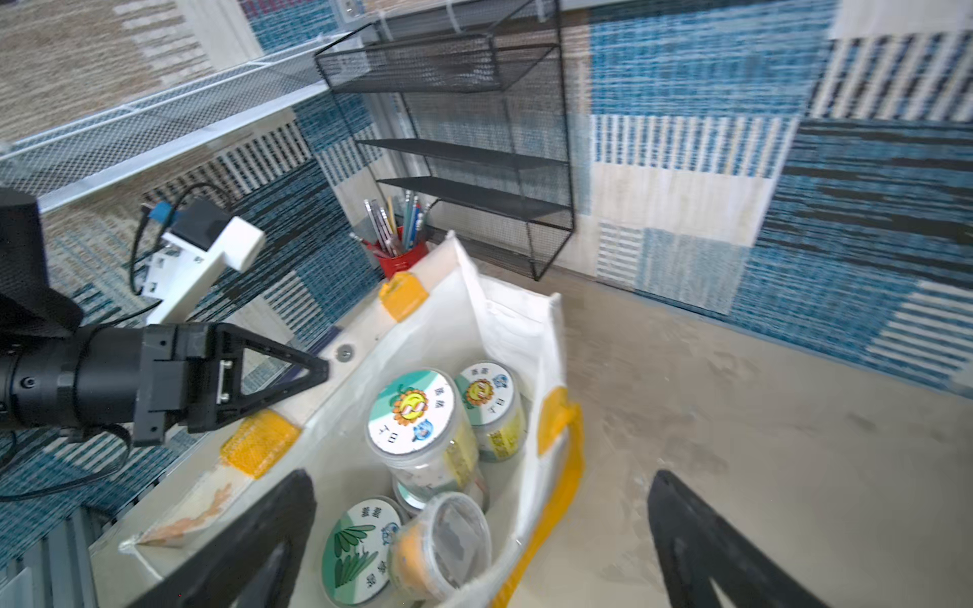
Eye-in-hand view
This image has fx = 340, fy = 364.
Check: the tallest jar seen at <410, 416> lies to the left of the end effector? Yes.
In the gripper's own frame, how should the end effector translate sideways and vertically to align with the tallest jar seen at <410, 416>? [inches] Move 2.4in to the left and 4.8in down.
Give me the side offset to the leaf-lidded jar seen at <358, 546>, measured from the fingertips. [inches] It's 4.4in to the left.
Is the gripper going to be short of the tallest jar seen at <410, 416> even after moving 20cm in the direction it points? No.
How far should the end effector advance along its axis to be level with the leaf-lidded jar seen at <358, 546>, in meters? 0.120m ahead.
